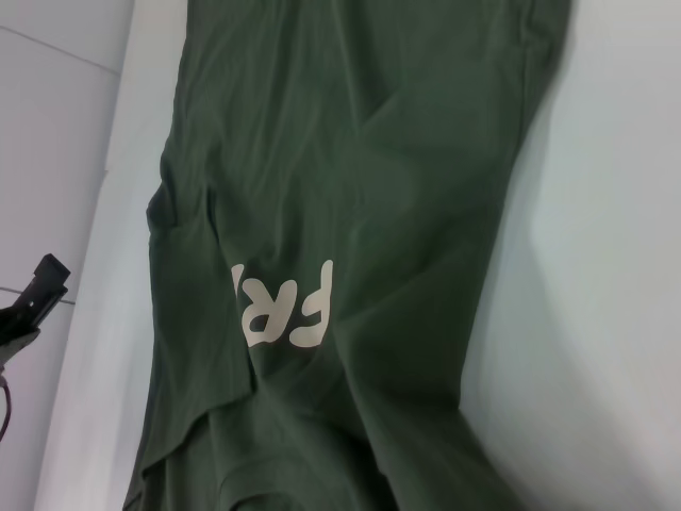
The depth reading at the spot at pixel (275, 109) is 48 cm.
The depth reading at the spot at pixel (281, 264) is 40 cm.
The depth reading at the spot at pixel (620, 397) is 20 cm.
